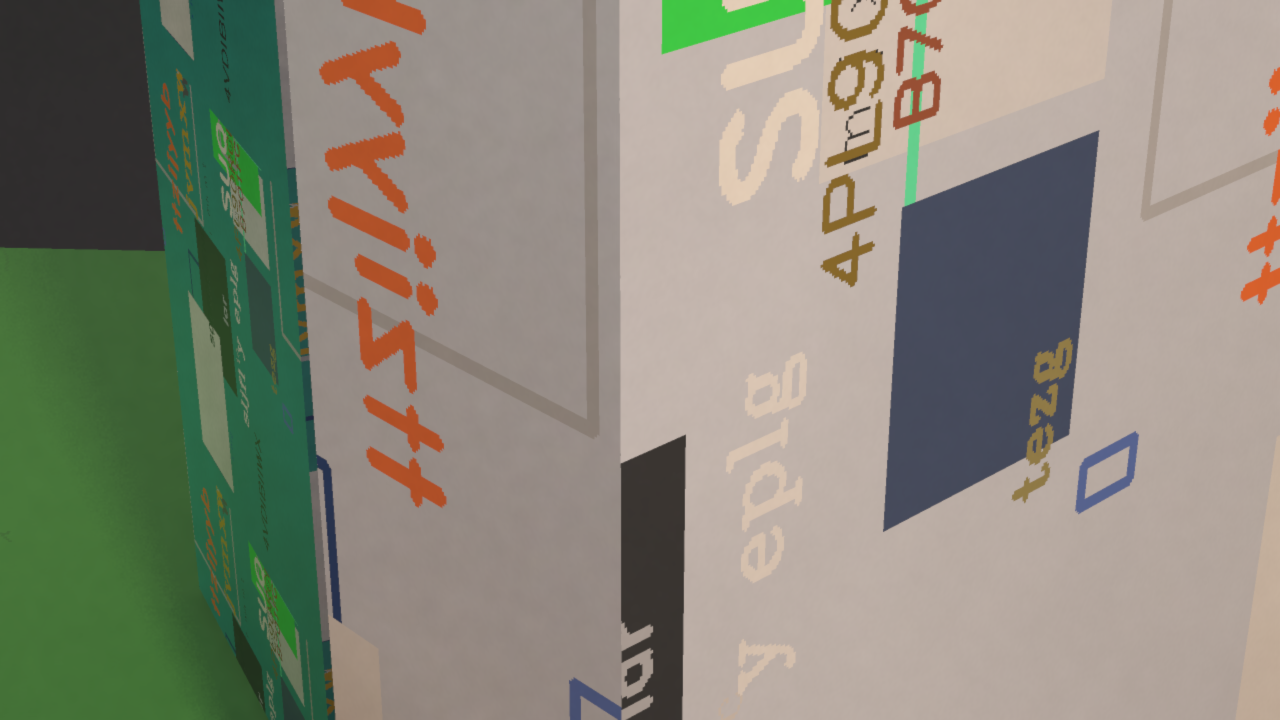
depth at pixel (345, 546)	26.4 centimeters
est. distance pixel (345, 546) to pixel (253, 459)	8.8 centimeters
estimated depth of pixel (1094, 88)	25.3 centimeters
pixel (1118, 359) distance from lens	27.7 centimeters
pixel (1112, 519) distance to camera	28.9 centimeters
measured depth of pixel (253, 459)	34.8 centimeters
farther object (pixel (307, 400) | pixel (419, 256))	pixel (307, 400)
